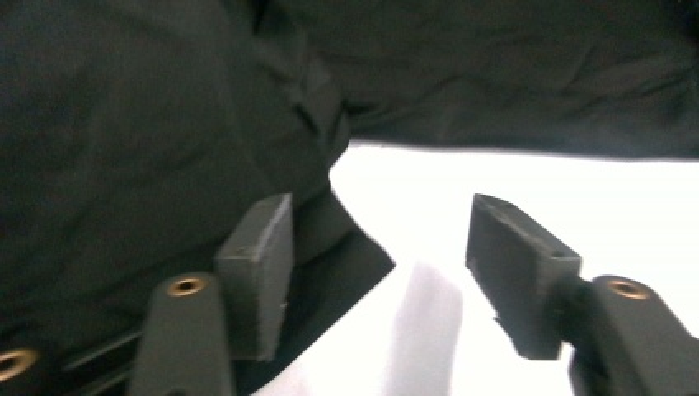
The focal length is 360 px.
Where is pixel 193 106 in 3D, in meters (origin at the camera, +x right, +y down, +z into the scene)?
(-0.053, -0.031, 0.121)

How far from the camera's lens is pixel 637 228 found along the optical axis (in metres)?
0.13

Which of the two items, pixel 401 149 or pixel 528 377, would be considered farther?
pixel 401 149

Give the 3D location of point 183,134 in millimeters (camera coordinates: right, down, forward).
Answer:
(-53, -20, 114)

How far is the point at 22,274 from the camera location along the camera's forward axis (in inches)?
3.60

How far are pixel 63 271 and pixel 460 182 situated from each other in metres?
0.13

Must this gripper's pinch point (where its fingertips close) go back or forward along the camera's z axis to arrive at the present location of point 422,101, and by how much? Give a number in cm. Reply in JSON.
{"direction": "forward", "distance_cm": 3.4}

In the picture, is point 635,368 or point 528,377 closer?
point 635,368

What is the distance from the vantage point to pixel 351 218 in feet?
0.38

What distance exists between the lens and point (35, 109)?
0.408ft

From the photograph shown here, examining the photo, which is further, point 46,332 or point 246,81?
point 246,81

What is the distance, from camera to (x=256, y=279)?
2.60 inches

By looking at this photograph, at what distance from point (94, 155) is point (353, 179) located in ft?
0.29

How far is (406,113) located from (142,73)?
4.07 inches

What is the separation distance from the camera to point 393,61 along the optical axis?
157 millimetres

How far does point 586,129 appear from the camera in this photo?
14.7 cm

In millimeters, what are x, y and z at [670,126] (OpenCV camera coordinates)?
(135, -30, 150)

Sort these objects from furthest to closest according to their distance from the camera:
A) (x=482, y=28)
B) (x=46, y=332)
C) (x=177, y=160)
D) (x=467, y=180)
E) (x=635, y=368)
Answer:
1. (x=482, y=28)
2. (x=467, y=180)
3. (x=177, y=160)
4. (x=46, y=332)
5. (x=635, y=368)

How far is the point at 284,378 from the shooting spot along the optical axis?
3.47 inches

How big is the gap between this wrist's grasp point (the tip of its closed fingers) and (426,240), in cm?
1.7

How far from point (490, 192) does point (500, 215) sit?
52 millimetres

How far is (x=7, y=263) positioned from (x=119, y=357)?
0.04m

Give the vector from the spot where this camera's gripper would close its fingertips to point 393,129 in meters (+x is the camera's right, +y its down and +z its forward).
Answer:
(0.007, -0.034, 0.025)

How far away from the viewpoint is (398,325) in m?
0.10

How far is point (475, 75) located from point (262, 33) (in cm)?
9.4

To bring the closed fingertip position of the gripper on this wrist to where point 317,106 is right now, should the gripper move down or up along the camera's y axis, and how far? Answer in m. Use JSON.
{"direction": "up", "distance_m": 0.040}

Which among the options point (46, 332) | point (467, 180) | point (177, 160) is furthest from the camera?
point (467, 180)
